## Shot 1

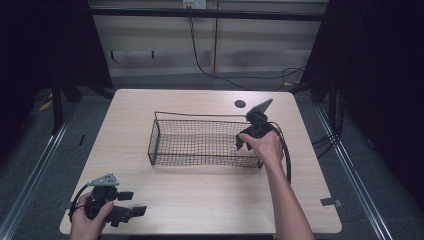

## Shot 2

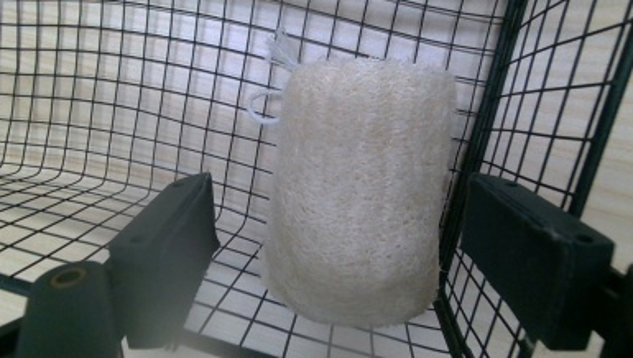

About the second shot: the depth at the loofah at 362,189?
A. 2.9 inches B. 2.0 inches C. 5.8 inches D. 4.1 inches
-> D
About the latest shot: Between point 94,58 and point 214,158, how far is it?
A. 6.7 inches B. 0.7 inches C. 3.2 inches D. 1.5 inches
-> C
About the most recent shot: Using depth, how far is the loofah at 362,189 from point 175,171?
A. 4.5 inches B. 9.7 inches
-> A
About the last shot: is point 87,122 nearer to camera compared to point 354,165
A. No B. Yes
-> A
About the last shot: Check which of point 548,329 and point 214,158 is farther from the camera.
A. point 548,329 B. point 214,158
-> B
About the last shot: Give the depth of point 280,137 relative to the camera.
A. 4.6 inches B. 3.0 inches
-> A
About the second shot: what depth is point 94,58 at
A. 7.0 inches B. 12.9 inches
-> A
